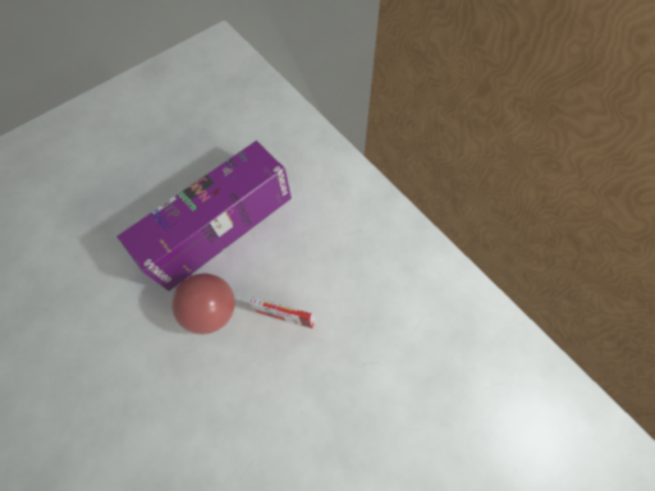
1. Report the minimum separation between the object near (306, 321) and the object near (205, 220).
Roughly 7.4 cm
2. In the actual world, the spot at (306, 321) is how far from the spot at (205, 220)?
Roughly 13.2 cm
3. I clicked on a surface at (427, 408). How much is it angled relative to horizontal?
Roughly 0°
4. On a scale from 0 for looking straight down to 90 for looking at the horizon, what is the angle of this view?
Roughly 24°
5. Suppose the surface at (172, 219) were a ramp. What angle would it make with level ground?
Roughly 0°
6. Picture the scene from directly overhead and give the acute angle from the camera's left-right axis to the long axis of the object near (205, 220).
Roughly 42°
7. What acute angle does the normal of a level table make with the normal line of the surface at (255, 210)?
Roughly 90°
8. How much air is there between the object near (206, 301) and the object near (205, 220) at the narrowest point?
Roughly 1.8 cm
